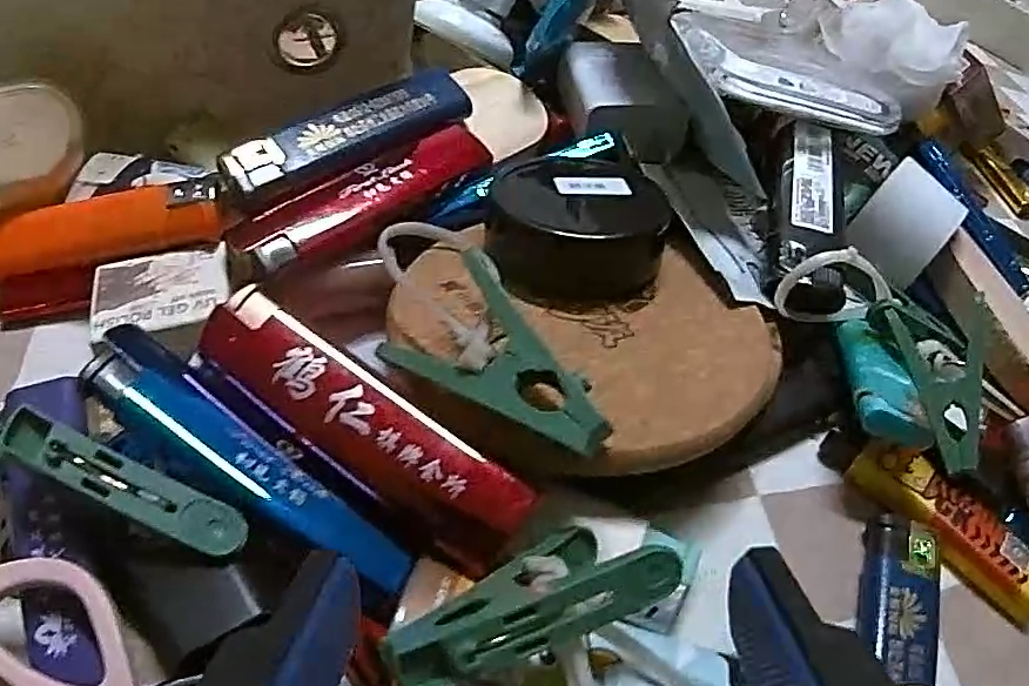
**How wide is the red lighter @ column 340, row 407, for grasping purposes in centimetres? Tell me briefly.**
My estimate is 1.7 centimeters.

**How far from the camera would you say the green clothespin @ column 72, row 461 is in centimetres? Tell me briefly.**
I'd say 11.3 centimeters.

